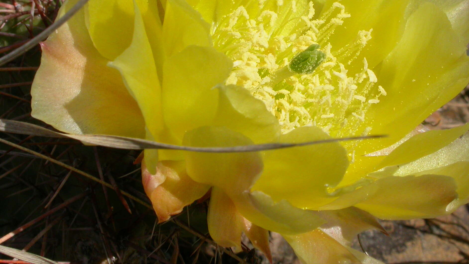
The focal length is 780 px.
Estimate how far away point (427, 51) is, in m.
0.118
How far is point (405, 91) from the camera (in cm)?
12.2
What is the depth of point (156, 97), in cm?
10.3
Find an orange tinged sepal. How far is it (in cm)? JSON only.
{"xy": [170, 188], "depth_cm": 10.3}
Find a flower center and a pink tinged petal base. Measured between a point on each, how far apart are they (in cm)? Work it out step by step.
Flower center: pixel (297, 60), depth ≈ 12.1 cm
Pink tinged petal base: pixel (82, 84), depth ≈ 10.4 cm
Gap across the image ≈ 2.9 cm
Depth gap = 12.1 - 10.4 = 1.7 cm
Straight-line distance = sqrt(gap across the image^2 + depth gap^2) = sqrt(2.9^2 + 1.7^2) = 3.4 cm
